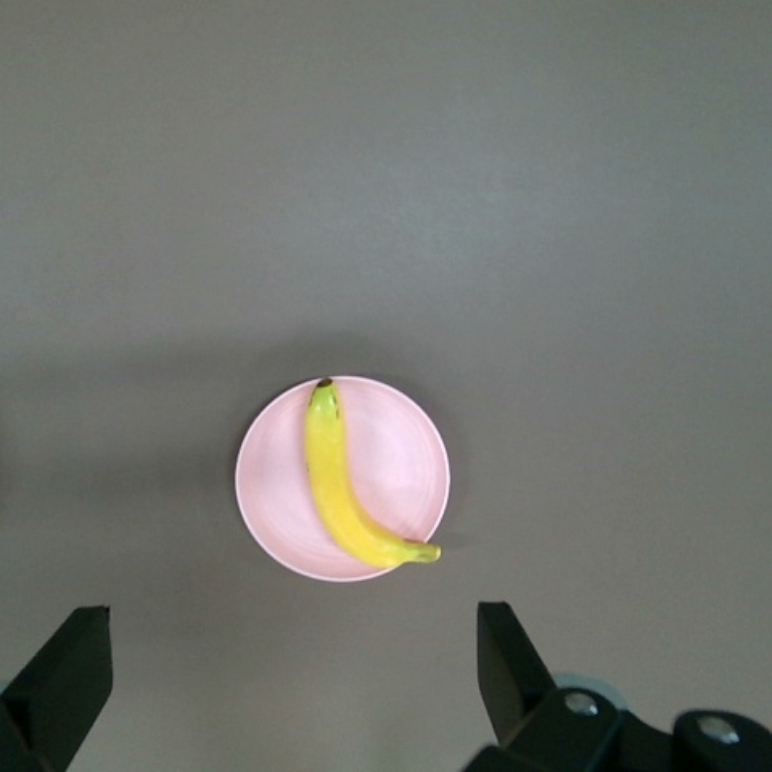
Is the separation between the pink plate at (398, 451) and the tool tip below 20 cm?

No

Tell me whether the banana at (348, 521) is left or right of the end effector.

Confirmed: right.

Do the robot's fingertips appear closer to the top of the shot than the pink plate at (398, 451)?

No.

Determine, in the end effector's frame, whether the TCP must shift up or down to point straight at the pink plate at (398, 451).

Go down.

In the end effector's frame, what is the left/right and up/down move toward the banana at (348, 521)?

The gripper should go 2.6 cm to the right and 10.9 cm down.

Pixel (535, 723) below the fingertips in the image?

Yes.

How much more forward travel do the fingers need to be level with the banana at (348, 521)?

39.7 cm or so.

